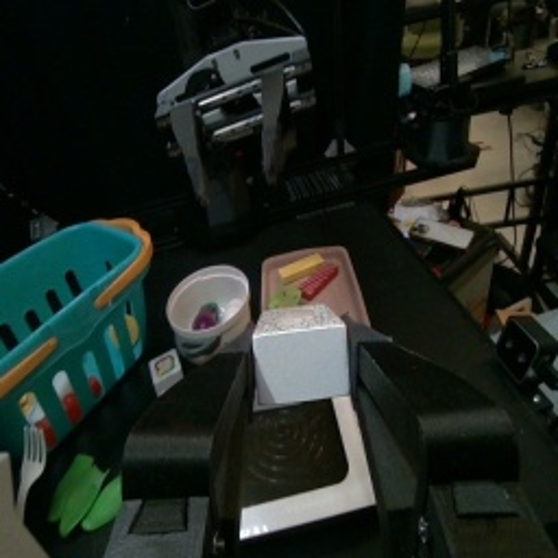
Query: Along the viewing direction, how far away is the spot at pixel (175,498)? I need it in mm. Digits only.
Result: 71
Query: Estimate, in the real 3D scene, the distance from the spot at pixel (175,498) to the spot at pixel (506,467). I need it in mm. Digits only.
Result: 69
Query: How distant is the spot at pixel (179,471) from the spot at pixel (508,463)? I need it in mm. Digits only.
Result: 68
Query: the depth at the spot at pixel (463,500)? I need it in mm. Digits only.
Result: 70
